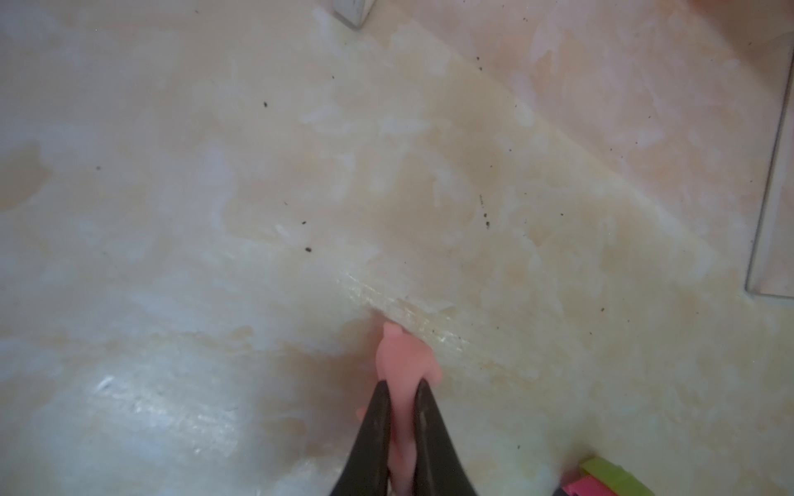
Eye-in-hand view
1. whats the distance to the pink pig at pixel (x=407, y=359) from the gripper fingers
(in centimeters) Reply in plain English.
1.1 cm away.
